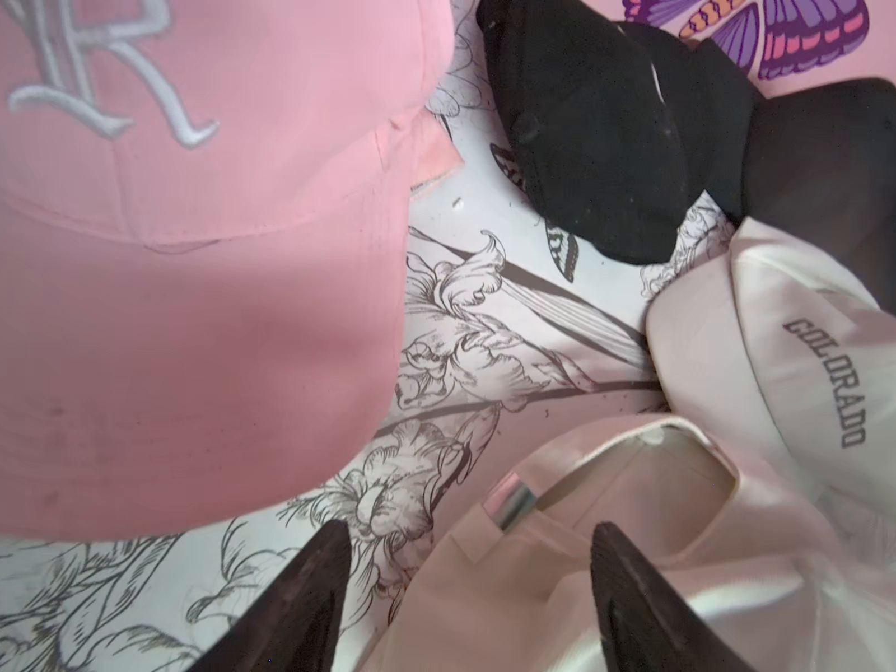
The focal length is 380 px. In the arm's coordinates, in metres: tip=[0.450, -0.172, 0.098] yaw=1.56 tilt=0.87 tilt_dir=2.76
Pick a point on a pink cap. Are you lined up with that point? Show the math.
Pink cap: at (186, 145)
Spot straight below the gripper: (397, 507)
Gap right in the picture ≈ -0.079 m
Gap up in the picture ≈ 0.090 m
Picture right, in the arm's axes = (cos(yaw), sin(yaw)) = (cos(1.56), sin(1.56)) = (0.011, 1.000)
Picture up, in the arm's axes = (-sin(yaw), cos(yaw)) = (-1.000, 0.011)
Move = gap right × picture right + gap up × picture up = -0.079 × (0.011, 1.000) + 0.090 × (-1.000, 0.011) = (-0.091, -0.078) m
New position = tip + move = (0.450, -0.172) + (-0.091, -0.078) = (0.359, -0.250) m
Length of the move = √((-0.091)² + (-0.078)²) = 0.120 m
Lined up (within 0.02 m)? 0.120 ≥ 0.02, so no
